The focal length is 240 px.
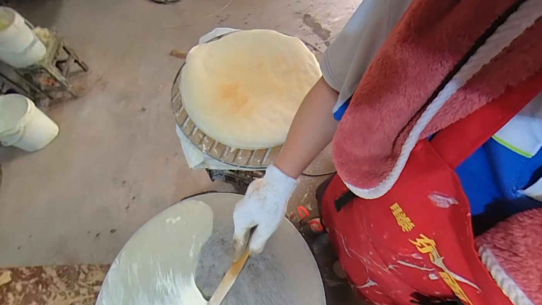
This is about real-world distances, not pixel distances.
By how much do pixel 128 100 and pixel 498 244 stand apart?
1.979 m

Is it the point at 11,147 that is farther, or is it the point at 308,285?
the point at 11,147

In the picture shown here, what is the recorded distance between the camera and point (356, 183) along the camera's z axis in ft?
0.853

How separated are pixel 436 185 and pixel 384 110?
97 millimetres

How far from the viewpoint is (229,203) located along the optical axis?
1.579 ft

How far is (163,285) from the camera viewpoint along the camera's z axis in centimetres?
41.0

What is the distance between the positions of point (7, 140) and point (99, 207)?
65.6 centimetres

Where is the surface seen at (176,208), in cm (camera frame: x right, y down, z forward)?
(-18.8, 11.1, 47.5)

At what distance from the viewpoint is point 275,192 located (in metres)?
0.369

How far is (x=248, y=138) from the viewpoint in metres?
0.570

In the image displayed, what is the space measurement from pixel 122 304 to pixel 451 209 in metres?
0.498

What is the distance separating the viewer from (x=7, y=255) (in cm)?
118.0

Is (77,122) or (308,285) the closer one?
(308,285)

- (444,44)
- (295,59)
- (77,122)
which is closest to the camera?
(444,44)

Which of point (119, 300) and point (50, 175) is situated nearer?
point (119, 300)

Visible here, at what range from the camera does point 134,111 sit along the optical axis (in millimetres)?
1702

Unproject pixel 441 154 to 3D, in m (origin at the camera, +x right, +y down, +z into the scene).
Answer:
(0.151, 0.002, 0.210)

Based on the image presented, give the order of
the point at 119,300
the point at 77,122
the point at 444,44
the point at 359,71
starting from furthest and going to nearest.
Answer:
the point at 77,122 → the point at 119,300 → the point at 359,71 → the point at 444,44

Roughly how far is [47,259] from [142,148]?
74.8 centimetres

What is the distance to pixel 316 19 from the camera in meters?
2.183

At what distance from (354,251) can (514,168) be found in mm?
466

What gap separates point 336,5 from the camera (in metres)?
2.248

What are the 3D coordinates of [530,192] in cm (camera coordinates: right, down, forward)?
(18.4, 2.9, 16.9)
